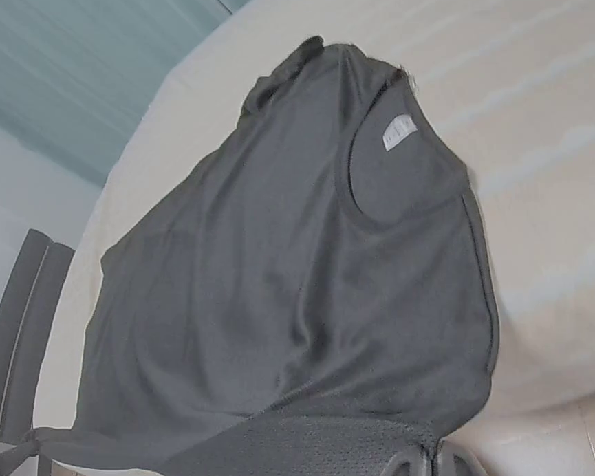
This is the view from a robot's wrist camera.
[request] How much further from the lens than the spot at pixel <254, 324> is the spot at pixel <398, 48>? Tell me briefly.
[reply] 67 millimeters.
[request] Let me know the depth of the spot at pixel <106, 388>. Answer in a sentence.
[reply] The depth is 445 millimeters.
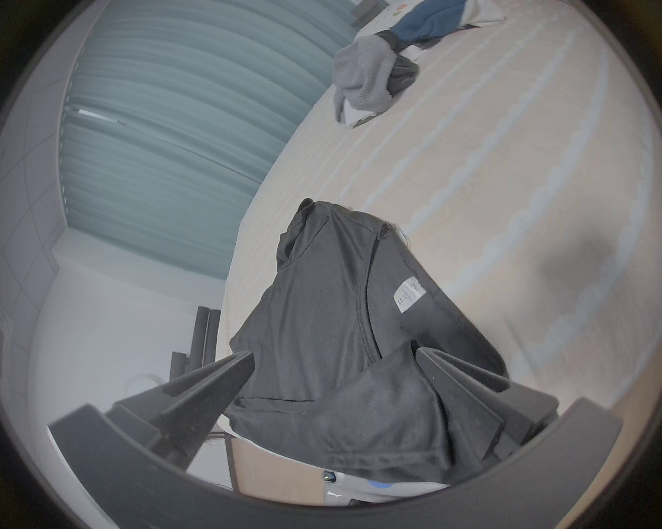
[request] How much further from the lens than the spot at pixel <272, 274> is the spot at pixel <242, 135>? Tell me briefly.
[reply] 701 millimeters.
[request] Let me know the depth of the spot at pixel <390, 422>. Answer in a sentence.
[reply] The depth is 117 millimeters.
